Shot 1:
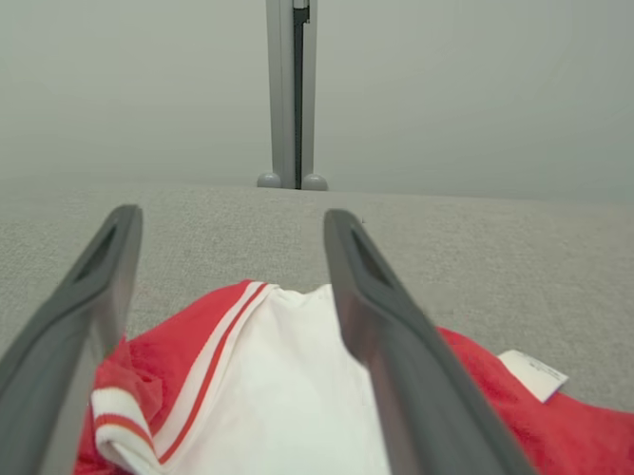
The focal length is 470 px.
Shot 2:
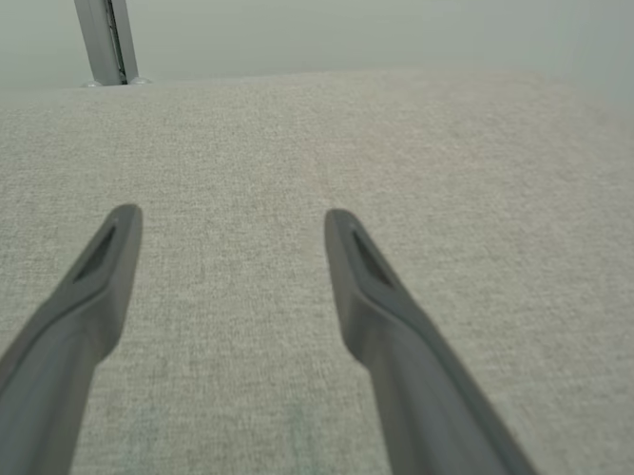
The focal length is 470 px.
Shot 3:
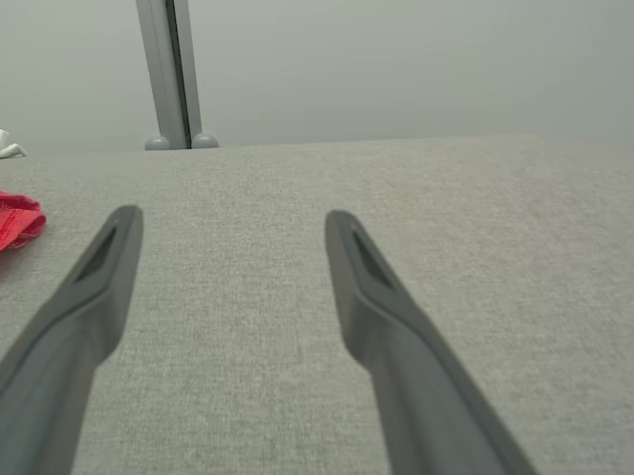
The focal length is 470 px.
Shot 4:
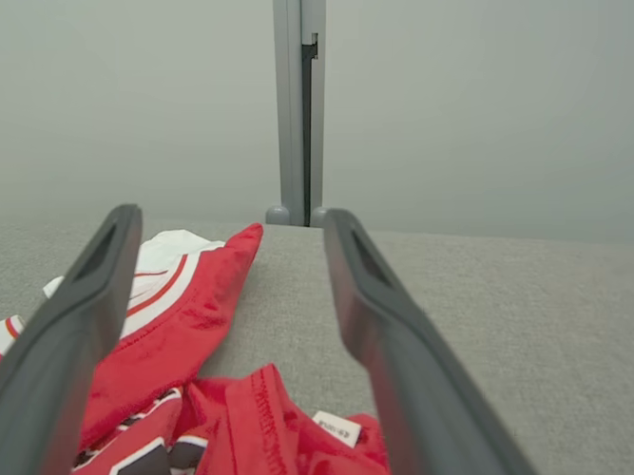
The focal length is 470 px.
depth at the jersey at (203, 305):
10.4 in
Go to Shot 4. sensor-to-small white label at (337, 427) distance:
8.6 in
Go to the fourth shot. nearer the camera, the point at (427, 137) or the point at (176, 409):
the point at (176, 409)
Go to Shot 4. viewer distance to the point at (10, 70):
25.4 in
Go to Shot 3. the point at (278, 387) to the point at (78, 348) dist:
5.2 in
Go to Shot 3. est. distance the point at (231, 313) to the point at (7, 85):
22.7 in
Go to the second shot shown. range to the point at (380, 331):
3.2 in
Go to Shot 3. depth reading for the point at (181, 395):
7.3 in
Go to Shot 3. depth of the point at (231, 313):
8.7 in
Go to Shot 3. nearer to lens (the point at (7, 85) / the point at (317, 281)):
the point at (317, 281)
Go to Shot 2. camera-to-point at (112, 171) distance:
9.2 in
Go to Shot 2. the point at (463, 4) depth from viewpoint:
23.6 in
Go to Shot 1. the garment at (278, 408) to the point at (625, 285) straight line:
9.6 in
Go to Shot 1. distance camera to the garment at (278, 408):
7.4 in
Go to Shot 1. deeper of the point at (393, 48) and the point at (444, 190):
the point at (444, 190)
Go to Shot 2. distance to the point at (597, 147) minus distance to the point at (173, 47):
-11.3 in
